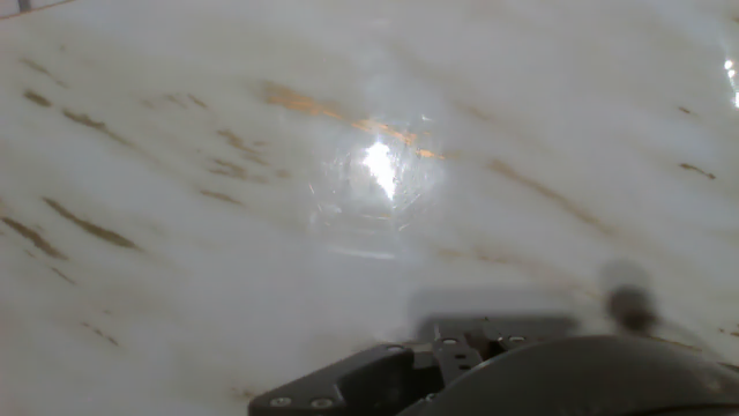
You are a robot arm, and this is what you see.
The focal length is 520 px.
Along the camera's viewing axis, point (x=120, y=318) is 332 millimeters out.
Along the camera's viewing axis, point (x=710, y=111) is 319 millimeters out.
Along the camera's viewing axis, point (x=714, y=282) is 315 millimeters out.
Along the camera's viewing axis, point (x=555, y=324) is 318 millimeters out.
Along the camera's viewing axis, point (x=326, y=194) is 329 millimeters out.
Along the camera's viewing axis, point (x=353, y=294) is 325 millimeters out.
